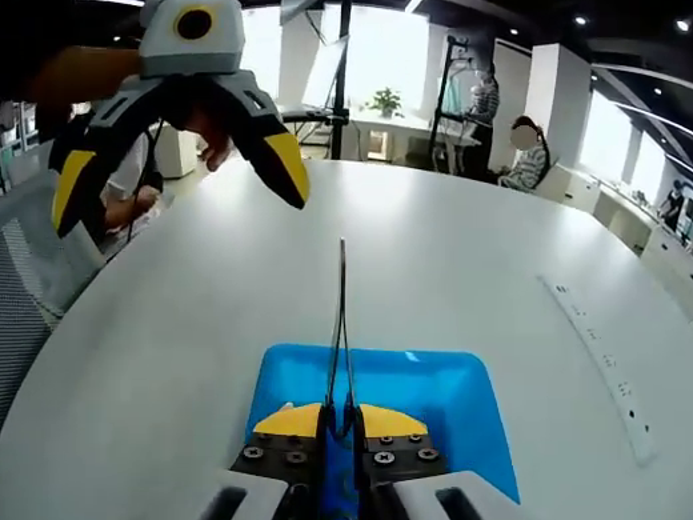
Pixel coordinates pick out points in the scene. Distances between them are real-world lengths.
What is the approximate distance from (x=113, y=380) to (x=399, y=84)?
164.79 inches

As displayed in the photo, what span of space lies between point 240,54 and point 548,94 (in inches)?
174.45

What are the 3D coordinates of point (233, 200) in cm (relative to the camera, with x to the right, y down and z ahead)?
(-18.5, -10.0, 43.4)

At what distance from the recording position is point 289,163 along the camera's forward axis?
0.148m

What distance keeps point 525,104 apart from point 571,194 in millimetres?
1671

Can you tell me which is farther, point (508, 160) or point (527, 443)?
point (508, 160)

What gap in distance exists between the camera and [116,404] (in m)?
0.131

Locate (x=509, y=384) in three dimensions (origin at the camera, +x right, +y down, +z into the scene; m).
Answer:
(0.133, 0.098, 0.184)

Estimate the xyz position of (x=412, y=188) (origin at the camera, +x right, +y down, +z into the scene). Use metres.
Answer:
(0.135, -0.148, 0.558)

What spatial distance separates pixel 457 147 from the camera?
6.595 ft

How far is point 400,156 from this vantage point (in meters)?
2.877

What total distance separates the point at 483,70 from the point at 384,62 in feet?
8.131

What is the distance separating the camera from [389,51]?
3.094 meters

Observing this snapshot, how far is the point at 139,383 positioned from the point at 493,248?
0.447 meters

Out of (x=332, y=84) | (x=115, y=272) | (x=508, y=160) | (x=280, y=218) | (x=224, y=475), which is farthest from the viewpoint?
(x=508, y=160)

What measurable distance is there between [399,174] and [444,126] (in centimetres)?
155.9

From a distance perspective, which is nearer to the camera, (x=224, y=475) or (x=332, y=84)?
(x=224, y=475)

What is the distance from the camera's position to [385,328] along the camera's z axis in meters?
0.229

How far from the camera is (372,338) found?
219 mm

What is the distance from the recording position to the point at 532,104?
3044 millimetres

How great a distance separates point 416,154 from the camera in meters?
2.574

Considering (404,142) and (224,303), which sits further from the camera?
(404,142)

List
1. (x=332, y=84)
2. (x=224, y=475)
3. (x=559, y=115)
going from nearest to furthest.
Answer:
(x=224, y=475) < (x=332, y=84) < (x=559, y=115)
